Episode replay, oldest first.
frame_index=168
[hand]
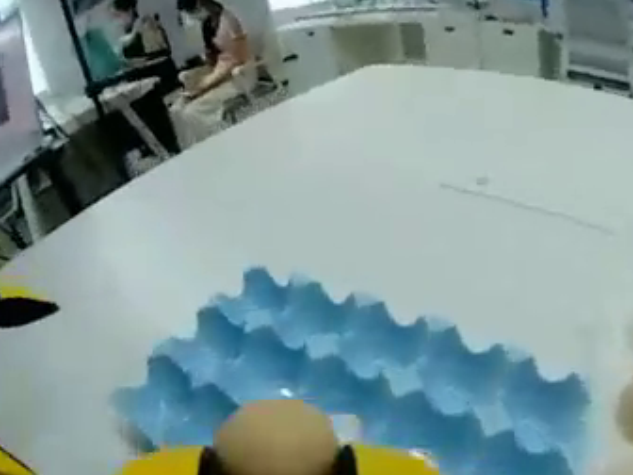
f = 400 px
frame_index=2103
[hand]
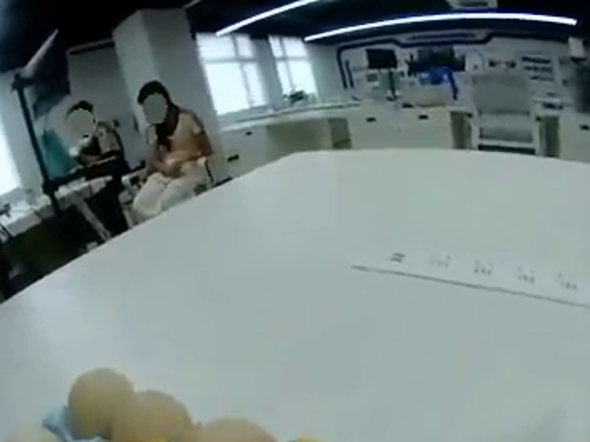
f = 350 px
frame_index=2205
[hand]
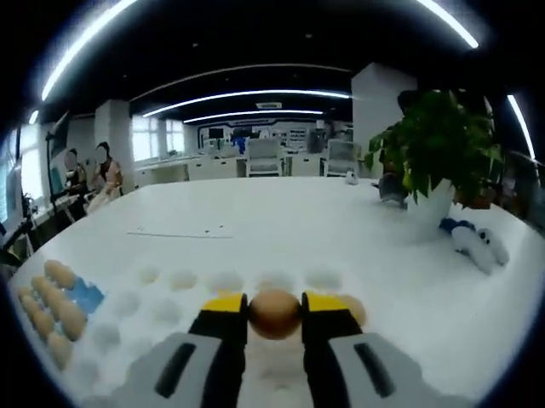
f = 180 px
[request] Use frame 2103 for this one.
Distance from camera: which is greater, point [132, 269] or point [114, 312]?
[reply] point [132, 269]
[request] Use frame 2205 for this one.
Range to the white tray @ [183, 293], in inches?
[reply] 7.3 inches
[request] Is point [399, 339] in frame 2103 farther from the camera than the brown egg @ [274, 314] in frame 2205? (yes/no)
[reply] yes
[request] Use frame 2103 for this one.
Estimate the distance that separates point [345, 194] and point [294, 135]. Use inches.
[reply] 111.3 inches
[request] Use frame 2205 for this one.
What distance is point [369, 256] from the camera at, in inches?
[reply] 9.9 inches
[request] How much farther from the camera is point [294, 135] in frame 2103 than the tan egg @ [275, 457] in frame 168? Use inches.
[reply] 125.2 inches
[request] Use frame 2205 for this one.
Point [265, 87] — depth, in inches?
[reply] 151.3 inches
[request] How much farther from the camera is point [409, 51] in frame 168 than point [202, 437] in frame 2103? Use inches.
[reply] 130.4 inches
